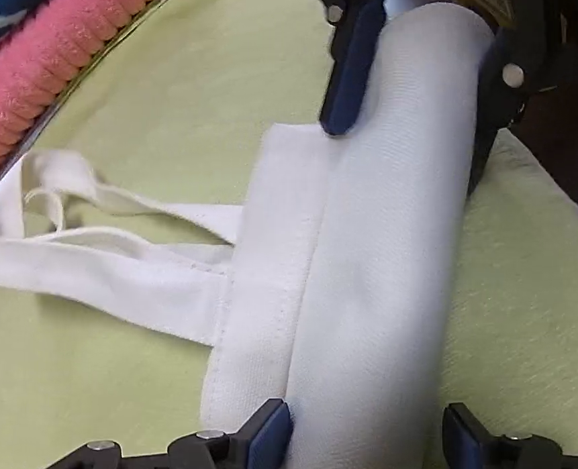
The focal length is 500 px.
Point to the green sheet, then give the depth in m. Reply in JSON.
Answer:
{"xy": [102, 369], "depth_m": 0.261}

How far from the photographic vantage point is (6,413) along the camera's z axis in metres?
0.31

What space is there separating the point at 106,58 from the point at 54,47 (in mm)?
55

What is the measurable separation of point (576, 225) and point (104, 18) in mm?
406

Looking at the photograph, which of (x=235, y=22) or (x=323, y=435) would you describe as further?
(x=235, y=22)

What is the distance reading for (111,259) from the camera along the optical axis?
0.774 ft

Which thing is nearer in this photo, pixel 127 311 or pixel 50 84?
pixel 127 311

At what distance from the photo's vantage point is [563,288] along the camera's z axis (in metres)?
0.16

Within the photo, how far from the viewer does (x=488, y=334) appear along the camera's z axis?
169 mm

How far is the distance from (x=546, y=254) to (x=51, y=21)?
0.43 m

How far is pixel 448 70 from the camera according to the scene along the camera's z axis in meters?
0.15

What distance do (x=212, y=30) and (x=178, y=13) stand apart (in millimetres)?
75

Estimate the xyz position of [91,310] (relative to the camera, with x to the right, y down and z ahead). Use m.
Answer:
(-0.120, 0.042, 0.284)

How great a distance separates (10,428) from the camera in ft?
1.00

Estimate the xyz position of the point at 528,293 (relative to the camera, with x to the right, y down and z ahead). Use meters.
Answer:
(0.088, 0.021, 0.169)

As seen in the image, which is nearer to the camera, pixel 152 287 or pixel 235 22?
pixel 152 287

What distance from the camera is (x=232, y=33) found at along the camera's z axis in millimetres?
336

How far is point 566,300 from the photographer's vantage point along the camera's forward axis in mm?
162
